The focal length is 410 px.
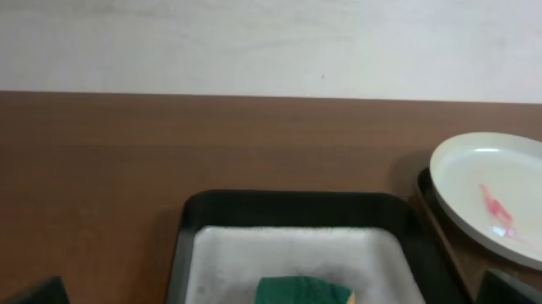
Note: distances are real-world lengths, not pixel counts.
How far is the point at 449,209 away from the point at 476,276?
0.06 meters

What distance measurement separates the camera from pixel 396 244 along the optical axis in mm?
351

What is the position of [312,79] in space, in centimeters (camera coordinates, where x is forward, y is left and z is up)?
(62.8, -6.3, 11.0)

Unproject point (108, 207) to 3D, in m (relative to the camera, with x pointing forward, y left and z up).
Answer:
(0.384, 0.150, -0.052)

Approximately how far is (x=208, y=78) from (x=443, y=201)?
1.249ft

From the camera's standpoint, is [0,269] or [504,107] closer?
[0,269]

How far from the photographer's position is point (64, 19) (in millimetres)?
561

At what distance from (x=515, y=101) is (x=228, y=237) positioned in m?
0.56

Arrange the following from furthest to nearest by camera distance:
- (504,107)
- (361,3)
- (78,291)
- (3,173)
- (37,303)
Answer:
(504,107)
(361,3)
(3,173)
(78,291)
(37,303)

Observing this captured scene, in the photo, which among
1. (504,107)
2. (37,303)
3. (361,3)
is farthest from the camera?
(504,107)

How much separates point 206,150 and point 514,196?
0.33 meters

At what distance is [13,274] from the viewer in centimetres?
31.0

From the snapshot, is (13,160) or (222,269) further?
(13,160)

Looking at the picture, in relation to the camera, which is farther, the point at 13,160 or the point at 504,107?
the point at 504,107

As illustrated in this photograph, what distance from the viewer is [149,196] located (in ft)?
1.32

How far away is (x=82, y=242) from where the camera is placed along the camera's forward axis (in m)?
0.34

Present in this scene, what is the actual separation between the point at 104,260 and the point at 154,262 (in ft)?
0.13

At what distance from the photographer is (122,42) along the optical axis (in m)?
0.58

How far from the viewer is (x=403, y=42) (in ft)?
2.00

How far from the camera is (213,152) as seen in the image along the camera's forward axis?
0.48 m

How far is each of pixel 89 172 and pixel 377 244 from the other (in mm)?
297

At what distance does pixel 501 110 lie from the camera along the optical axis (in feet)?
2.10

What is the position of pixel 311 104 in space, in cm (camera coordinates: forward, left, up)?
(61.6, -6.0, 7.0)
